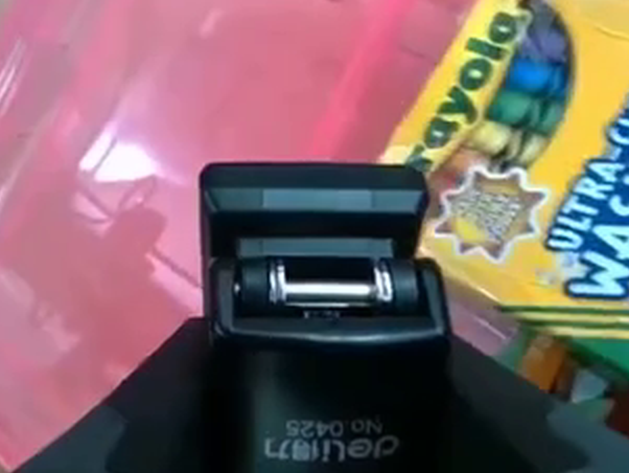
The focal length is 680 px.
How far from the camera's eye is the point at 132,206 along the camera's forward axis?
25.7 cm

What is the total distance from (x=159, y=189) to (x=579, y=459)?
20.8 cm

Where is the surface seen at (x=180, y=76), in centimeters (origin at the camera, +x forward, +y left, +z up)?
(26.1, 5.3, 6.3)

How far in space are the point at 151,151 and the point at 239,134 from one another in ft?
0.14

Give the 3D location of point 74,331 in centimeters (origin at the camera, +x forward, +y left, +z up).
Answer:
(25.7, 9.5, -3.7)

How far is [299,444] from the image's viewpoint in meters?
0.08

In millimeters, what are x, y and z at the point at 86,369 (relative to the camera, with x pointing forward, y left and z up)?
(248, 87, -50)

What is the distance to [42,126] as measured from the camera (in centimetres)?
30.5

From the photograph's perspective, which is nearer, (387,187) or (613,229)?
(387,187)

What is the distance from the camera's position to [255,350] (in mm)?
80

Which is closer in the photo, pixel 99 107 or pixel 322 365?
pixel 322 365

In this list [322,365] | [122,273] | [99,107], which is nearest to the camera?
[322,365]

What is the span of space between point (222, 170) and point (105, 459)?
45 mm

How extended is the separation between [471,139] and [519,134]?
0.035 ft

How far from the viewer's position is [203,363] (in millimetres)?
86

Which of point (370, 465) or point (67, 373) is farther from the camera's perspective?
point (67, 373)

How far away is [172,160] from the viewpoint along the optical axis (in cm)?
25.1

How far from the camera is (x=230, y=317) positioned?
8.3cm

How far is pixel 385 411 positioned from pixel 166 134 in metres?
0.20

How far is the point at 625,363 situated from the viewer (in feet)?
0.39

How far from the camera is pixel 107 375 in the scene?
0.795 ft

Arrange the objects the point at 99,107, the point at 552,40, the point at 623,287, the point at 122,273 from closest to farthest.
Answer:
1. the point at 623,287
2. the point at 552,40
3. the point at 122,273
4. the point at 99,107
